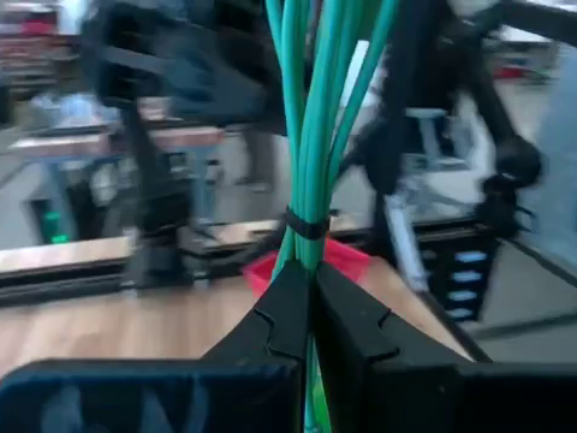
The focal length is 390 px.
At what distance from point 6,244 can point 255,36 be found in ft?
9.487

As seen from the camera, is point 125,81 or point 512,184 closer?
point 125,81

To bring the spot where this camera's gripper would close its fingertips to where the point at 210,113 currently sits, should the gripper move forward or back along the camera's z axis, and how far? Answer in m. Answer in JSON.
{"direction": "forward", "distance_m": 0.139}

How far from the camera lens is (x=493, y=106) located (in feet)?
2.122

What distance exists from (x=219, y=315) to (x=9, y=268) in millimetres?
412

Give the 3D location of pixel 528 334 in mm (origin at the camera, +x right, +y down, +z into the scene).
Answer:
(801, 396, 1316)

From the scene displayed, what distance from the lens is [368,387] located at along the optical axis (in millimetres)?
61

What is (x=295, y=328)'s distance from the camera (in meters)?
0.069

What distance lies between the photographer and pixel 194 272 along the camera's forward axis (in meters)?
0.630

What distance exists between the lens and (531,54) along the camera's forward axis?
356.8 centimetres

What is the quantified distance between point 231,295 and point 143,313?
13.4 centimetres

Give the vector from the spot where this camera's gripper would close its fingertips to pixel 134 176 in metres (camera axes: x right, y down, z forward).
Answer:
(-0.227, -0.078, 0.437)

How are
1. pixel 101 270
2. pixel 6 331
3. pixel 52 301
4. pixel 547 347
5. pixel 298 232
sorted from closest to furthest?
pixel 298 232
pixel 6 331
pixel 52 301
pixel 101 270
pixel 547 347

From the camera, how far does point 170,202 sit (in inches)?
22.18

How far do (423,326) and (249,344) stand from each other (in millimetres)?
527

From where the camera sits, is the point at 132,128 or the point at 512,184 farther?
the point at 512,184

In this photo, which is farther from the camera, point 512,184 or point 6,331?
point 512,184

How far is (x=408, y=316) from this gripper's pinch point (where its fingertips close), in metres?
0.491

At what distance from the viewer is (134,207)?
548 millimetres

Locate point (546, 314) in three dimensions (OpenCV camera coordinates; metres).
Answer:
(0.911, 0.347, 1.395)

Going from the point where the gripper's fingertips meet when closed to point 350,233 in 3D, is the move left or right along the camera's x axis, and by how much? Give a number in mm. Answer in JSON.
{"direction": "right", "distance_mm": 102}

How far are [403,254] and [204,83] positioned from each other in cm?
46.0

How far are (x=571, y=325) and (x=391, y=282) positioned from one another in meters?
1.108

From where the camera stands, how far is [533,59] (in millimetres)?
3575

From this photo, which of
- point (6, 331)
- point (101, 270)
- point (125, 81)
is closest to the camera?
point (125, 81)

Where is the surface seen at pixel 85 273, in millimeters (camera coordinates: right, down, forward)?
(-348, 98, 652)

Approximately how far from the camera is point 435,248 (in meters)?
0.647
